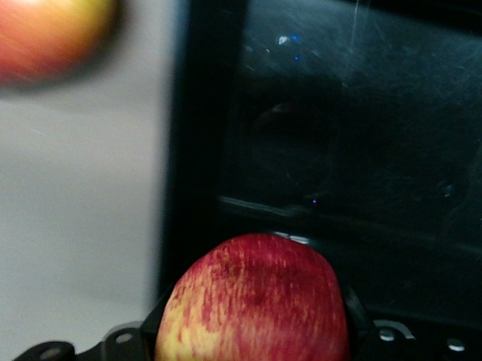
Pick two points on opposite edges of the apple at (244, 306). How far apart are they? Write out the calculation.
Physical span ≈ 6.2 cm
Edge pixels: (166, 306), (343, 306)
Span in the image = 343 - 166 = 177 px
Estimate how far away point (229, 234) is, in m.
0.254
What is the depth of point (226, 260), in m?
0.134
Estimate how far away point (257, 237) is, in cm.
15.4
